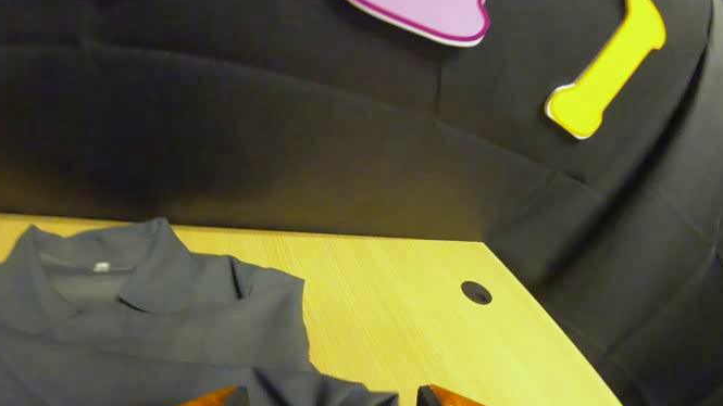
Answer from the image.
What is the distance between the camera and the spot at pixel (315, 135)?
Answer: 0.326 m.
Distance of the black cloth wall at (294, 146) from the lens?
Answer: 0.329 m.
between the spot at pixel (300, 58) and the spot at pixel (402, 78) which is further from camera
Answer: The spot at pixel (402, 78).
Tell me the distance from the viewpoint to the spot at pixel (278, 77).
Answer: 0.269 m.
